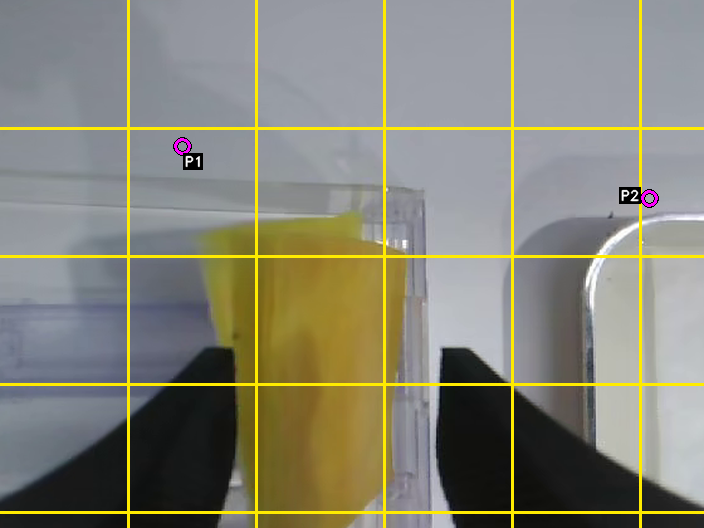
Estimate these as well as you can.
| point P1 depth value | 23.9 cm |
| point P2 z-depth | 24.6 cm |
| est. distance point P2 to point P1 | 18.4 cm |
